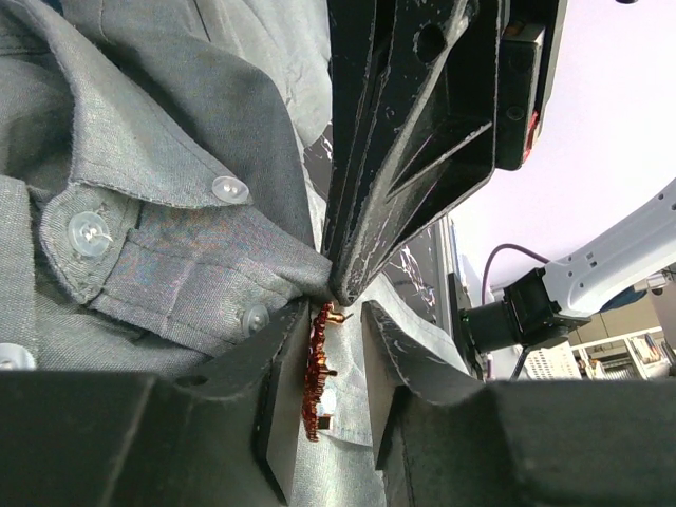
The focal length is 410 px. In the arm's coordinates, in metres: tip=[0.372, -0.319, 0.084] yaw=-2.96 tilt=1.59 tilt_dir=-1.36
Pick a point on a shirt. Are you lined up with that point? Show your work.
Shirt: pixel (163, 208)
Spot straight below the gripper: (334, 310)
Offset right in the image ≈ -0.062 m
Offset up in the image ≈ 0.009 m
Image right, in the arm's axes = (cos(yaw), sin(yaw)) = (cos(-2.96), sin(-2.96)) = (-0.984, -0.181)
Image up, in the arm's axes = (-sin(yaw), cos(yaw)) = (0.181, -0.984)
Move = offset right * image right + offset up * image up = -0.062 * (-0.984, -0.181) + 0.009 * (0.181, -0.984) = (0.063, 0.002) m
Target = tip + move = (0.372, -0.319) + (0.063, 0.002) = (0.435, -0.317) m
Length of the move = sqrt(0.063^2 + 0.002^2) = 0.063 m
Lined up (within 0.02 m)? 0.063 >= 0.02, so no
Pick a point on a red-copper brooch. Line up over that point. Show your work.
Red-copper brooch: pixel (318, 372)
Spot straight below the gripper: (334, 310)
Offset right in the image ≈ -0.001 m
Offset up in the image ≈ -0.023 m
Image right, in the arm's axes = (cos(yaw), sin(yaw)) = (cos(-2.96), sin(-2.96)) = (-0.984, -0.181)
Image up, in the arm's axes = (-sin(yaw), cos(yaw)) = (0.181, -0.984)
Move = offset right * image right + offset up * image up = -0.001 * (-0.984, -0.181) + (-0.023) * (0.181, -0.984) = (-0.003, 0.023) m
Target = tip + move = (0.372, -0.319) + (-0.003, 0.023) = (0.369, -0.296) m
Length of the move = sqrt((-0.003)^2 + 0.023^2) = 0.023 m
Lined up before moving (within 0.02 m)? 0.023 >= 0.02, so no
